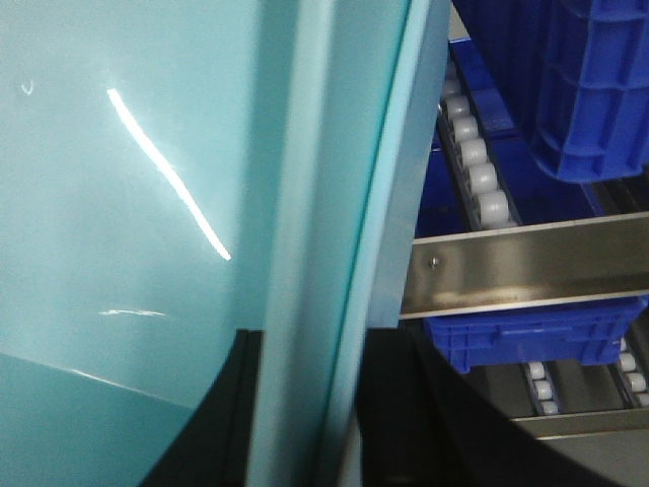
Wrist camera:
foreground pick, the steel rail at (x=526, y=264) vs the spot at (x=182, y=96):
spot at (x=182, y=96)
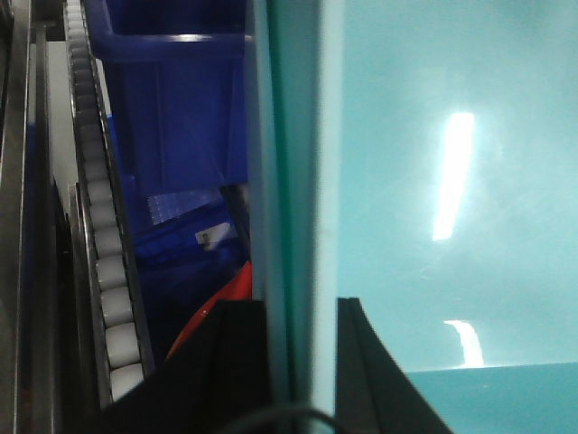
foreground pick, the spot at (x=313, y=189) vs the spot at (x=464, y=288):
spot at (x=313, y=189)
